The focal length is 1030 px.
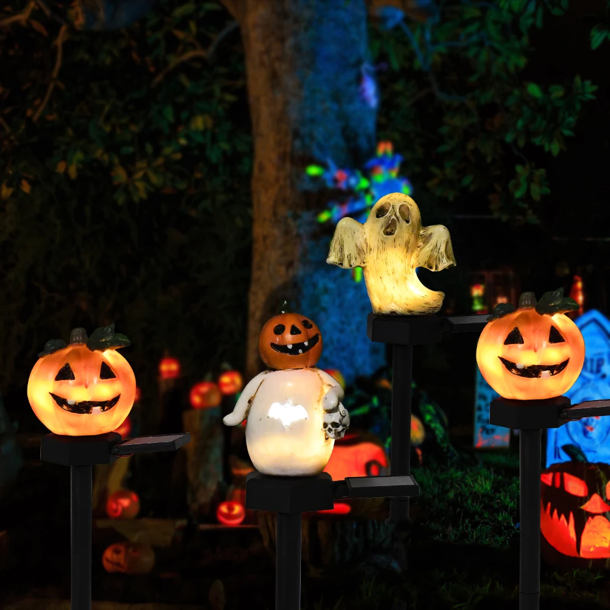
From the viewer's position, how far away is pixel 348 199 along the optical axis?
535cm

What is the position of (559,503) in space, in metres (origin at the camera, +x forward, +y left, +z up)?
(4.39, -1.08, -0.85)

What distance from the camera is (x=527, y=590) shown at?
125 inches

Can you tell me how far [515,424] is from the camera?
123 inches

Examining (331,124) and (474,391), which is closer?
(331,124)

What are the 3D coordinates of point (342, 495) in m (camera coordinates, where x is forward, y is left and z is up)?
(2.85, -0.10, -0.53)

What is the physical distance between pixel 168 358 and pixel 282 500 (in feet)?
11.9

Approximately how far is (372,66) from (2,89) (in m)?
2.39

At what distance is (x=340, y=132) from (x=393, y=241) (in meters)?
2.01

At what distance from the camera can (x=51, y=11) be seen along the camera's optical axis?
5828 millimetres

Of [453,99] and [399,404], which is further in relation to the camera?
[453,99]

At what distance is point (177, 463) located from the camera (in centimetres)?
527

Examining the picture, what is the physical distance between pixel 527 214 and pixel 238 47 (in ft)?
6.82

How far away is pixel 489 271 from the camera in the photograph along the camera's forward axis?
246 inches

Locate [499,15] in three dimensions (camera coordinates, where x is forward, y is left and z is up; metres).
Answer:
(5.57, -1.05, 1.56)

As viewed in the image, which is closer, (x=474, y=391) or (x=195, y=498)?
(x=195, y=498)

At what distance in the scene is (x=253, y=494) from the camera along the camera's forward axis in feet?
9.25

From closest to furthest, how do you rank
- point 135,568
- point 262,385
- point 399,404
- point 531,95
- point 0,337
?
point 262,385 → point 399,404 → point 135,568 → point 531,95 → point 0,337

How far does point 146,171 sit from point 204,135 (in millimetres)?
654

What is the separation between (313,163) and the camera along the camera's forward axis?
17.4 feet

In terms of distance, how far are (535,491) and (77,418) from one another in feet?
4.59

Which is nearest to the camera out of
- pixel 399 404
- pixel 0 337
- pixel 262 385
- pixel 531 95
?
pixel 262 385

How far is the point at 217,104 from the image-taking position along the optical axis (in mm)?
6020
